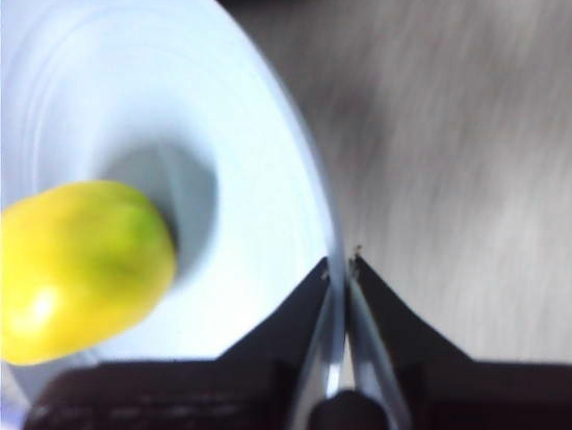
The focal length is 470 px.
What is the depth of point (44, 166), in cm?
18.4
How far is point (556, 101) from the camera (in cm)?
16.7
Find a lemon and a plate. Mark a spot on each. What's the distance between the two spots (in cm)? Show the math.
Lemon: pixel (88, 260), depth ≈ 14.8 cm
Plate: pixel (135, 83), depth ≈ 16.3 cm
Gap in the image plane ≈ 5.9 cm
Depth gap = 16.3 - 14.8 = 1.5 cm
Straight-line distance = sqrt(gap in the image plane^2 + depth gap^2) = sqrt(5.9^2 + 1.5^2) = 6.1 cm
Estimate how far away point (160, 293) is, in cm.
16.7
